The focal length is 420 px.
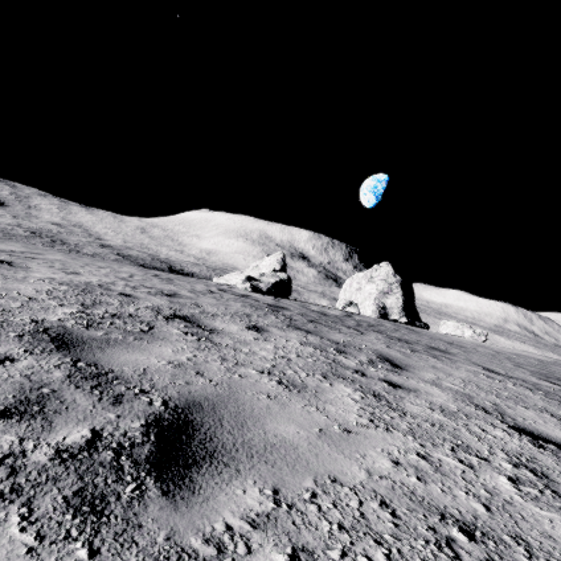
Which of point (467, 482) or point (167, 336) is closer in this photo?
point (467, 482)

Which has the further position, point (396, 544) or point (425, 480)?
point (425, 480)

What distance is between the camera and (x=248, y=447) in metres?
2.17

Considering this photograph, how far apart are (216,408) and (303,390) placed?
0.99m

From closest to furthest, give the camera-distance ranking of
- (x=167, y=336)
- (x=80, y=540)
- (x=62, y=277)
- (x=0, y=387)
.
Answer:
(x=80, y=540), (x=0, y=387), (x=167, y=336), (x=62, y=277)

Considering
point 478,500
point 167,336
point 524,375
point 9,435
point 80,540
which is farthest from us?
point 524,375

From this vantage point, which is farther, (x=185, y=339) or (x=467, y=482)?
(x=185, y=339)

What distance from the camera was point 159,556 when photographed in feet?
4.20

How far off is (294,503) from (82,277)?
7.02 metres

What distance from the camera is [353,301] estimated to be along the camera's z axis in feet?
124

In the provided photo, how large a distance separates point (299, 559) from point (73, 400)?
4.90 ft

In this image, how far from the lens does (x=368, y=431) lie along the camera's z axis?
277 centimetres

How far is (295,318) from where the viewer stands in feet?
29.2

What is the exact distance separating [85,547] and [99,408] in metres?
1.07

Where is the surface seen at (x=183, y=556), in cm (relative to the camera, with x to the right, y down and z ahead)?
(-30, 87, 130)

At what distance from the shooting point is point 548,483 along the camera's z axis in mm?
2491

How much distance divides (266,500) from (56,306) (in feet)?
11.9

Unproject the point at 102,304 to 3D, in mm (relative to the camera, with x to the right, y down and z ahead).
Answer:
(-2104, 323, 5153)

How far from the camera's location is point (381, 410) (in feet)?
10.9

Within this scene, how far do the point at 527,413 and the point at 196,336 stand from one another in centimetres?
362

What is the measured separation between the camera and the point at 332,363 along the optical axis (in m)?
4.75

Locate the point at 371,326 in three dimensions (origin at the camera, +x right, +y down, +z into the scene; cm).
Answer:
(276, 144, 1260)

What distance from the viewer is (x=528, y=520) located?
197 cm
